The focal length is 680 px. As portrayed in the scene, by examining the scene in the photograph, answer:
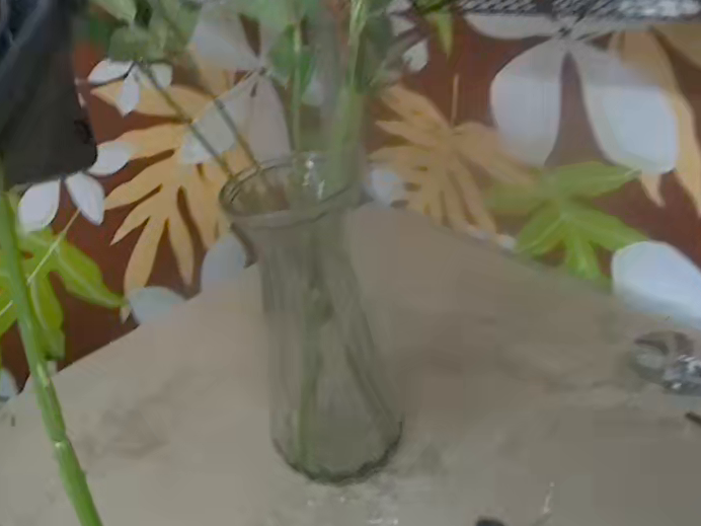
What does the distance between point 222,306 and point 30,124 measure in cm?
61.0

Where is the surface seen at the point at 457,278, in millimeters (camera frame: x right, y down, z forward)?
(103, 11, 740)

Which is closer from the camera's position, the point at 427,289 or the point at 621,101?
the point at 621,101

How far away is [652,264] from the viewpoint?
0.68 meters

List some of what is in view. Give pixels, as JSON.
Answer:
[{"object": "ribbed glass vase", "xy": [325, 324]}]

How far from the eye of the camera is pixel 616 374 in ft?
1.96

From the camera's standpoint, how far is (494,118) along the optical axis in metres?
0.74

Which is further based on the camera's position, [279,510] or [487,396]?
[487,396]

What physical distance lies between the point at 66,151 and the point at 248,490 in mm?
397

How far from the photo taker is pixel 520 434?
55.8 centimetres

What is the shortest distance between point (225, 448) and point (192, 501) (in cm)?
5.3

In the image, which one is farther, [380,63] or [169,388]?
[169,388]

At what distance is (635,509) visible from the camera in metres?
0.49

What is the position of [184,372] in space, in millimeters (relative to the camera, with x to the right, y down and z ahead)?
(-166, 99, 668)

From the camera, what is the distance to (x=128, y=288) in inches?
31.24

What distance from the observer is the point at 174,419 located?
614mm

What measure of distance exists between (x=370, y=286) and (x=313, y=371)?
254 millimetres

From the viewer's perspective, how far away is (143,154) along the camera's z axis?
75.4cm
